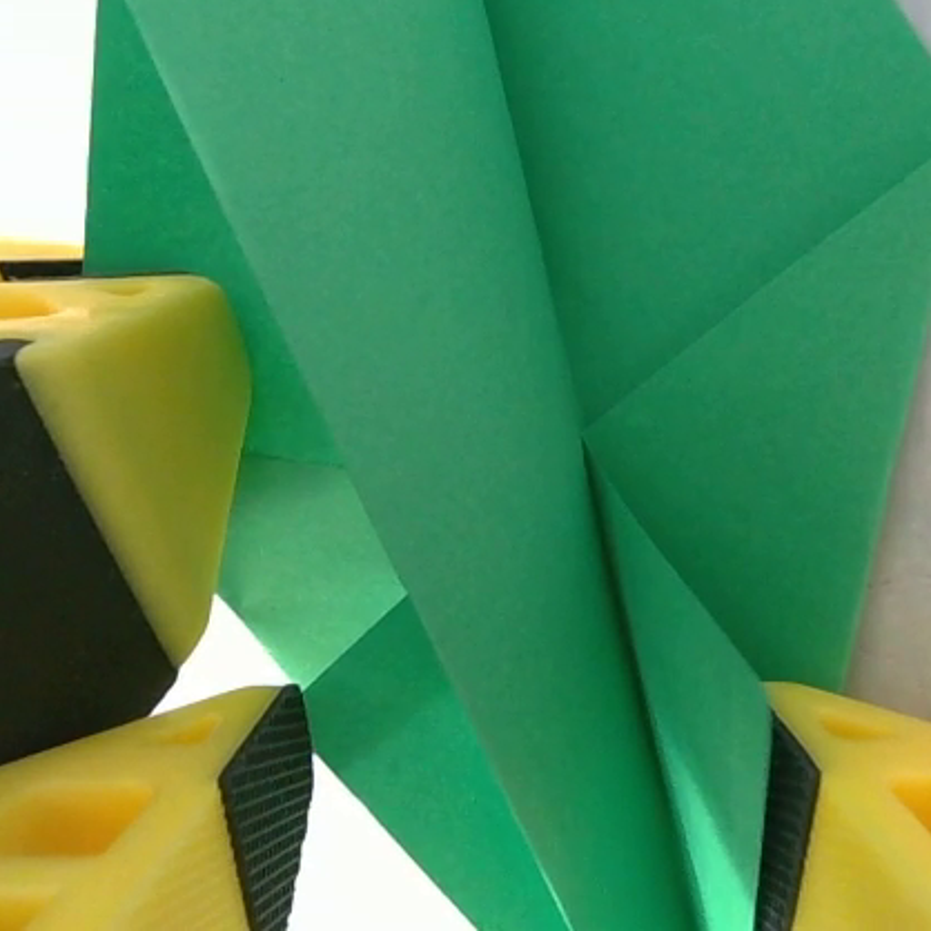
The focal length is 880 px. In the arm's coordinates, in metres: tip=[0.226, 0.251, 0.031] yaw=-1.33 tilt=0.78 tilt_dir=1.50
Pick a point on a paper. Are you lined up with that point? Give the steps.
Paper: at (560, 168)
Going straight down, the gripper lands at: (567, 696)
Offset right in the picture ≈ -0.010 m
Offset up in the picture ≈ 0.058 m
Picture right, in the arm's axes = (cos(yaw), sin(yaw)) = (cos(-1.33), sin(-1.33)) = (0.238, -0.971)
Picture up, in the arm's axes = (-sin(yaw), cos(yaw)) = (0.971, 0.238)
Move = offset right × picture right + offset up × picture up = -0.010 × (0.238, -0.971) + 0.058 × (0.971, 0.238) = (0.054, 0.024) m
Target = tip + move = (0.226, 0.251) + (0.054, 0.024) = (0.280, 0.275) m
Length of the move = √(0.054² + 0.024²) = 0.059 m
Lined up (within 0.02 m)? 0.059 ≥ 0.02, so no
